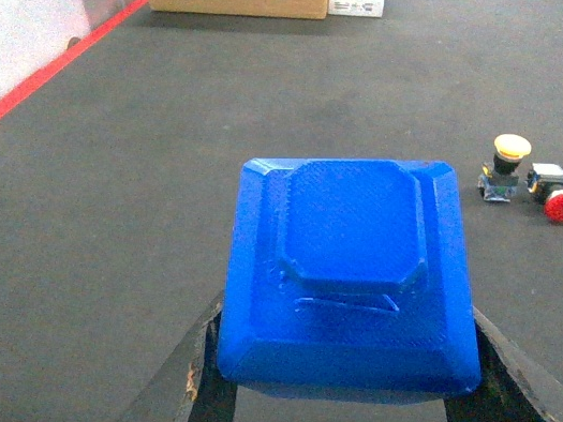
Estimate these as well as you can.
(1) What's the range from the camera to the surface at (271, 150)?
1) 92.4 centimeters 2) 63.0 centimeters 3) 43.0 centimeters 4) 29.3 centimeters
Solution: 2
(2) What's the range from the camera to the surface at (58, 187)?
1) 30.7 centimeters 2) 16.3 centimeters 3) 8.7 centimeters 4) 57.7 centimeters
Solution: 4
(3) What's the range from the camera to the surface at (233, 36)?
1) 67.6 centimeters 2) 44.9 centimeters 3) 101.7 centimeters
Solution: 3
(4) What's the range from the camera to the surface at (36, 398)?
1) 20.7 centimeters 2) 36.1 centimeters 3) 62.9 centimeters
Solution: 2
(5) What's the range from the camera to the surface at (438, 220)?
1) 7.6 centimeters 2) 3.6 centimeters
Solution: 1
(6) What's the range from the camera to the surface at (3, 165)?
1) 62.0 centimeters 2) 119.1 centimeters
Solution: 1
